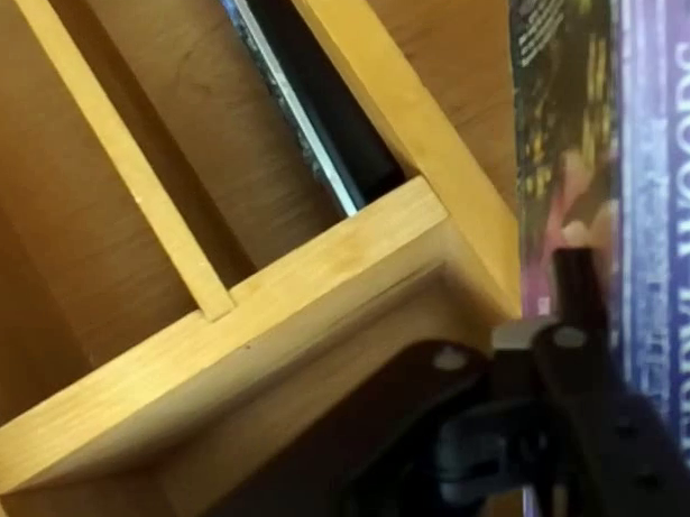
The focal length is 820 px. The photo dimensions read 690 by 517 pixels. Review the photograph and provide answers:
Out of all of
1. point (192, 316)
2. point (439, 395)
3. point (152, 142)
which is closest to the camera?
point (439, 395)

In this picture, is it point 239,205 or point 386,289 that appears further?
point 239,205

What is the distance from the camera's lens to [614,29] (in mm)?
131

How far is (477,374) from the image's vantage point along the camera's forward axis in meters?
0.120

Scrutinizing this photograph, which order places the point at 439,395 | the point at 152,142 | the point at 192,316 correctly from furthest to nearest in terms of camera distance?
the point at 152,142 > the point at 192,316 > the point at 439,395

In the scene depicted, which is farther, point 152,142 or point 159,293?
point 159,293

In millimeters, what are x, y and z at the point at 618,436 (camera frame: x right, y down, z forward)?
(32, 21, 93)

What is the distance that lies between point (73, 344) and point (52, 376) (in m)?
0.048

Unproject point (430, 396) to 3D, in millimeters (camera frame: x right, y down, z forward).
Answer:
(12, 19, 112)

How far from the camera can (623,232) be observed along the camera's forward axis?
0.421 feet

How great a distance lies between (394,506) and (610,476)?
0.099 ft

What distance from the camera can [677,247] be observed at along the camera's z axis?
0.126 m

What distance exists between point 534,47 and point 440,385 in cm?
11.2

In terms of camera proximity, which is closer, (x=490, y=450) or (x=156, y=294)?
(x=490, y=450)

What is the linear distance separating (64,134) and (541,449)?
37.5 centimetres

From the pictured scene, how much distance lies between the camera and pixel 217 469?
400mm

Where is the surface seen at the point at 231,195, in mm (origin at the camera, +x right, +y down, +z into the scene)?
(-54, -32, 425)

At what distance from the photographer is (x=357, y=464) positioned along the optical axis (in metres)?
0.099

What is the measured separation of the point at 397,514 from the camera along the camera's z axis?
0.360 ft

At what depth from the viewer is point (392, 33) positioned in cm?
43.2

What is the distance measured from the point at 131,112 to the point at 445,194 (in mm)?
134

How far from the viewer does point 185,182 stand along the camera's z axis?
358 mm

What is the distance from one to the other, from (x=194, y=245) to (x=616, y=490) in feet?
0.685
